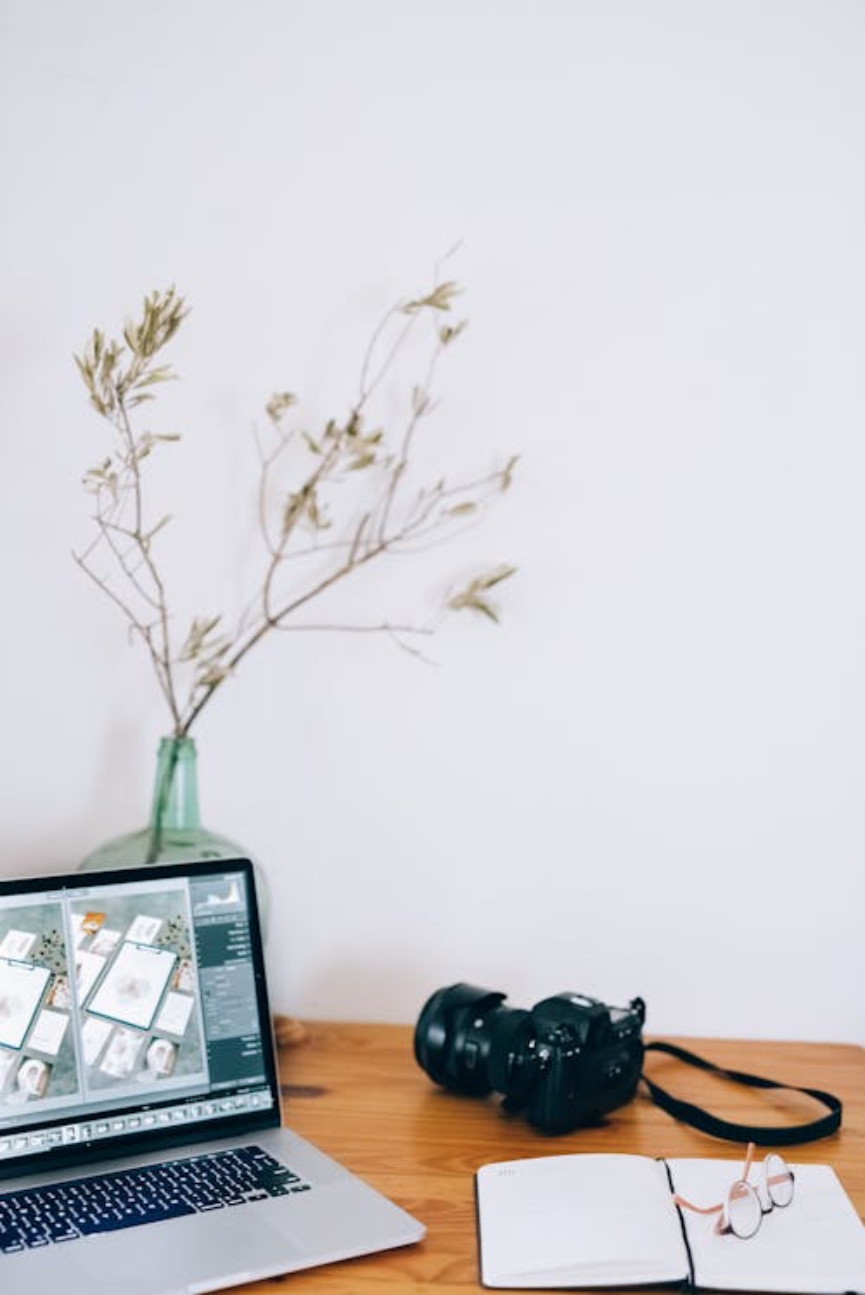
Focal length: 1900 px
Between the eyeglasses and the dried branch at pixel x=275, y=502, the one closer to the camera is the eyeglasses.
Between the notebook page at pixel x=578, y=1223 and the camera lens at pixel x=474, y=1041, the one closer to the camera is the notebook page.
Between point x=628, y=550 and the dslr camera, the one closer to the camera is the dslr camera.
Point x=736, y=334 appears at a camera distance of 1.67 m.
